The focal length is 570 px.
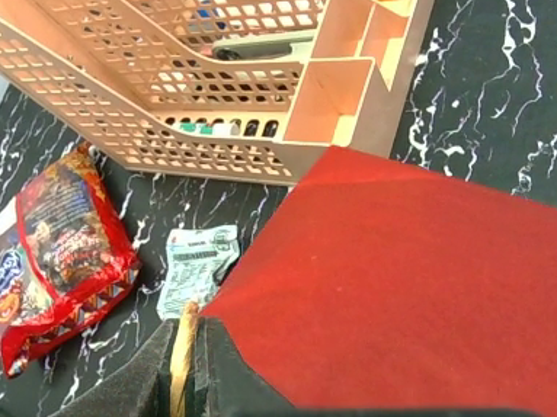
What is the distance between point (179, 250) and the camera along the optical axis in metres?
0.60

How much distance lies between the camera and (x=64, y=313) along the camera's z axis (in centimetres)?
59.2

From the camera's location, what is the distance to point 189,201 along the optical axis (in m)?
0.63

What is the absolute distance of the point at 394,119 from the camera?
547mm

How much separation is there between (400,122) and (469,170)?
8.3 centimetres

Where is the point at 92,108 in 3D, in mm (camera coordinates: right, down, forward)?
(-181, -98, 552)

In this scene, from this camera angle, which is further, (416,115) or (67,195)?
(67,195)

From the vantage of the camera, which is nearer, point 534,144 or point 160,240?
point 534,144

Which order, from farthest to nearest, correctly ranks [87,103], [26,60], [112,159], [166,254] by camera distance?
[112,159]
[166,254]
[87,103]
[26,60]

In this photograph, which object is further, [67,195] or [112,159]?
[112,159]

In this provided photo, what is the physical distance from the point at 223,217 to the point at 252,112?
4.82 inches

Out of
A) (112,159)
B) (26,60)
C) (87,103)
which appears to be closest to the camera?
(26,60)

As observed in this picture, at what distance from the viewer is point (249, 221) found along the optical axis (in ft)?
1.92

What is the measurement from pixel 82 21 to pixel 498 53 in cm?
39.1

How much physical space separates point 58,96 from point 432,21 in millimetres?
372

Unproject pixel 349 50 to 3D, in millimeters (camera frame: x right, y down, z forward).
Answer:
(65, -147, 559)

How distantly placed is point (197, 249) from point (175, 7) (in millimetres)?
267

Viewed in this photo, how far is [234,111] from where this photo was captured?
64.4 centimetres

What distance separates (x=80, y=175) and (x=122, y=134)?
0.342 ft

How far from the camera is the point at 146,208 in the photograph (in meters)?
0.65

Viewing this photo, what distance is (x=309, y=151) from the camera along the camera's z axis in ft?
1.63

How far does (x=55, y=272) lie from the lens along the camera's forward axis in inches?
23.47

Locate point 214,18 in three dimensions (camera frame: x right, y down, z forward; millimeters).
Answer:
(-71, -205, 636)
